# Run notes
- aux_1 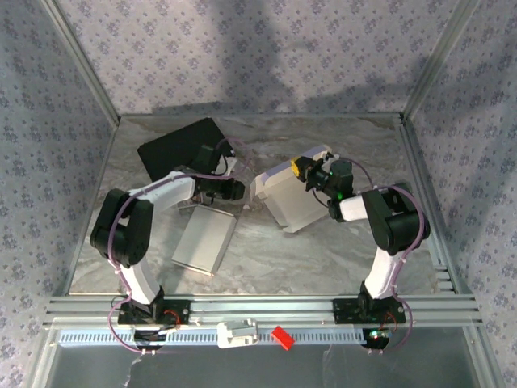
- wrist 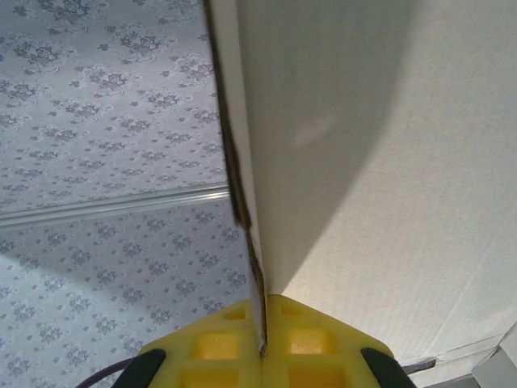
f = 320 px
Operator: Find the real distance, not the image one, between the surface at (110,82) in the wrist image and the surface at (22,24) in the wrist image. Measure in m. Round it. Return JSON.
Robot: {"answer_m": 0.12}
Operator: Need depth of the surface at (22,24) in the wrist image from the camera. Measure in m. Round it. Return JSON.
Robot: {"answer_m": 0.36}
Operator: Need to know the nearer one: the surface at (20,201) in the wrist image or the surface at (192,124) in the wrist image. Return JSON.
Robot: {"answer": "surface at (192,124) in the wrist image"}
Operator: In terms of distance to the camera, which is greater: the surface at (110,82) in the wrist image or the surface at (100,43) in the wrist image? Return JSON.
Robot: {"answer": "surface at (110,82) in the wrist image"}
